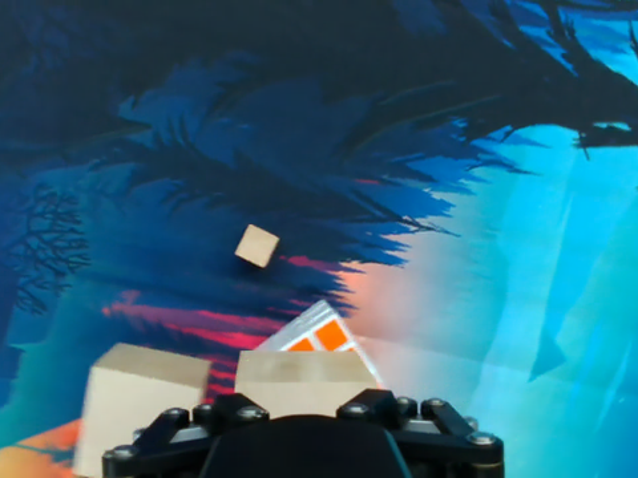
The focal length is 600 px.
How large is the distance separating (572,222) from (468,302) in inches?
3.38

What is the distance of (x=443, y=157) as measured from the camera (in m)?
0.389

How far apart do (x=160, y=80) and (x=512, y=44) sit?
0.734ft

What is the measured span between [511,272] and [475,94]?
118 millimetres

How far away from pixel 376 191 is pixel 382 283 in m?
0.059

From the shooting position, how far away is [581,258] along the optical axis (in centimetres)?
40.0

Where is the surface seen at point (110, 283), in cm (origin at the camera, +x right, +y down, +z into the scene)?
(-13.0, 2.8, 37.4)

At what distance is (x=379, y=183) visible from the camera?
1.267 ft

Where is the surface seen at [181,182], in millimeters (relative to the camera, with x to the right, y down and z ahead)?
(-86, -35, 375)

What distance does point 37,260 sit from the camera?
1.211 ft

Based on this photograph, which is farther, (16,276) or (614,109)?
(614,109)

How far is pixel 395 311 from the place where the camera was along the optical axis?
39.1 centimetres

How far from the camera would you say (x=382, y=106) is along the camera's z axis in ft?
1.259

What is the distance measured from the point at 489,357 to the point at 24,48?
0.351 metres

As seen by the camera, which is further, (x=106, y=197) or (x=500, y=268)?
(x=500, y=268)

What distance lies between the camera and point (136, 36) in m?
0.368

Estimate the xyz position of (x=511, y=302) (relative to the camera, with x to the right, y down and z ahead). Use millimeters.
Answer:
(126, 42, 397)

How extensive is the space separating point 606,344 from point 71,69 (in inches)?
15.21

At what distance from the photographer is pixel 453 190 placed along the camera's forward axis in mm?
390

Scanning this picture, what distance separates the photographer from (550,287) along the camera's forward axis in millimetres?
399
